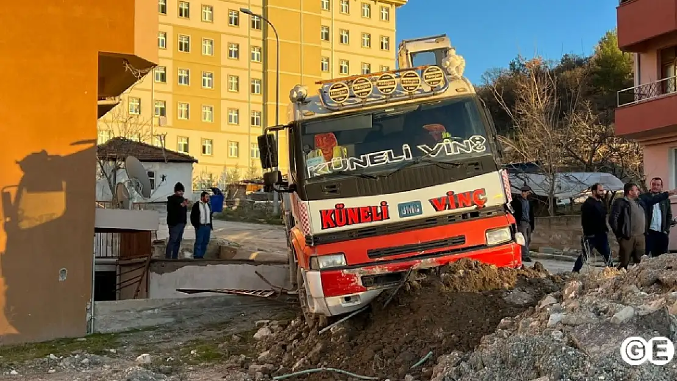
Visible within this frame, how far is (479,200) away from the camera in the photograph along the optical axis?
7070mm

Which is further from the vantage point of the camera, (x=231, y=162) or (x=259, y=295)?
(x=231, y=162)

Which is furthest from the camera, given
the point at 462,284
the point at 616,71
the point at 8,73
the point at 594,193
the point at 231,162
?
the point at 231,162

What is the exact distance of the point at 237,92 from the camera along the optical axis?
56500 mm

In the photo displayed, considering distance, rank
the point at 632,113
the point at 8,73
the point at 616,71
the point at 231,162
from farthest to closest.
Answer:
the point at 231,162 → the point at 616,71 → the point at 632,113 → the point at 8,73

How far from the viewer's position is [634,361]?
469cm

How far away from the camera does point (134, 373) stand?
22.8ft

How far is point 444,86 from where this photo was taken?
749 cm

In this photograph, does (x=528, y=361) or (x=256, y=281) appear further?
(x=256, y=281)

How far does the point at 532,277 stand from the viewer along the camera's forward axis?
7.18 metres

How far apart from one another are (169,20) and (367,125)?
49.4 m

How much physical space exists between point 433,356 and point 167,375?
121 inches

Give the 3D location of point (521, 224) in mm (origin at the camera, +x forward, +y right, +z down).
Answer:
(13570, 3698, 677)

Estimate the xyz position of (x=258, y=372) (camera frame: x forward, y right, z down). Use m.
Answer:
(6.93, -0.82, 1.88)

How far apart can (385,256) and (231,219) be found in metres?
27.5

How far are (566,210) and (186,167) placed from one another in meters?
26.6

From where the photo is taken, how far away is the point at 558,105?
37.3m

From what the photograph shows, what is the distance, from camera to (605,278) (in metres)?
6.62

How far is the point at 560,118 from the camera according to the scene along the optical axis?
3781 cm

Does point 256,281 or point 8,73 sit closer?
point 8,73

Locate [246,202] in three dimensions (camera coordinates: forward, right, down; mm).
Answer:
(39719, -5456, 720)

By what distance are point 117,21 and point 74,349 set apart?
4695 mm

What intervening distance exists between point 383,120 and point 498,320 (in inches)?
97.7
